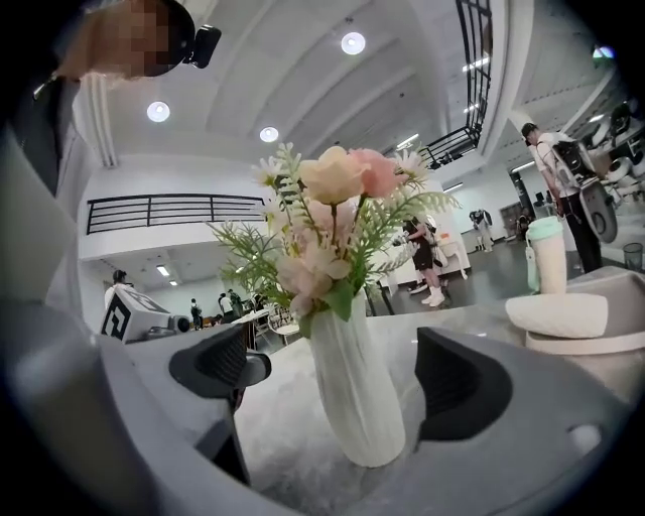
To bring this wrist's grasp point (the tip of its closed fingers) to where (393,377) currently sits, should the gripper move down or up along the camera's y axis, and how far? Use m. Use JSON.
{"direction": "down", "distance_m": 0.230}

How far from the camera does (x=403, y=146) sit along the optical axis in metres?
6.425

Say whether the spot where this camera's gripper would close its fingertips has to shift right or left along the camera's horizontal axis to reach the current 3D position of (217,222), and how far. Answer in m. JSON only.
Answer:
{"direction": "left", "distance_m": 2.605}

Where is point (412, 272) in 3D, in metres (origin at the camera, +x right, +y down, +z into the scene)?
(1.961, 0.443, 3.175)

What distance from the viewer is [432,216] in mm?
2929

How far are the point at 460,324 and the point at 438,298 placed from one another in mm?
2179

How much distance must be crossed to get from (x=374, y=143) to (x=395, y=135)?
1.102 metres

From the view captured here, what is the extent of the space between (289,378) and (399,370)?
30.9 centimetres

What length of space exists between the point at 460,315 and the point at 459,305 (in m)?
1.979

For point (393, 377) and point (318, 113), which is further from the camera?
point (318, 113)

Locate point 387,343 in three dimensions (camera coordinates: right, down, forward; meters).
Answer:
(0.195, 0.287, 0.425)

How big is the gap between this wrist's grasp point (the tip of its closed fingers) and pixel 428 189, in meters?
4.041

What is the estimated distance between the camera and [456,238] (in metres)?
2.616

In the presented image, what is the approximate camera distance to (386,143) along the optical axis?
6.295 meters

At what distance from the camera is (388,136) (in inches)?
230.34

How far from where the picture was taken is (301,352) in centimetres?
53.4

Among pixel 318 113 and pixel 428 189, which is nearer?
pixel 428 189

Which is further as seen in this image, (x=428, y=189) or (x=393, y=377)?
(x=428, y=189)

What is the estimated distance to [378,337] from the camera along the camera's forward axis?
48.3cm

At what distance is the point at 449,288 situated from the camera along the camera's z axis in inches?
89.87

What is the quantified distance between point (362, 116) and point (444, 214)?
4.944 m

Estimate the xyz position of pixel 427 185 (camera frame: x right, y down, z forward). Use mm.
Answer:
(2363, -1561, 2998)

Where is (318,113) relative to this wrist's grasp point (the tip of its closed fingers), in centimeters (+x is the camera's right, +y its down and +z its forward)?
(-23.9, -493.0, 411.6)

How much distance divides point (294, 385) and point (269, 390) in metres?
0.075

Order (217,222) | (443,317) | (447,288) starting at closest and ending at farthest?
(443,317), (447,288), (217,222)

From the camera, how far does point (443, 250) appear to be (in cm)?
267.2

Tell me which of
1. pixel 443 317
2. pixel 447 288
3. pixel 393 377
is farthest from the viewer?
pixel 447 288
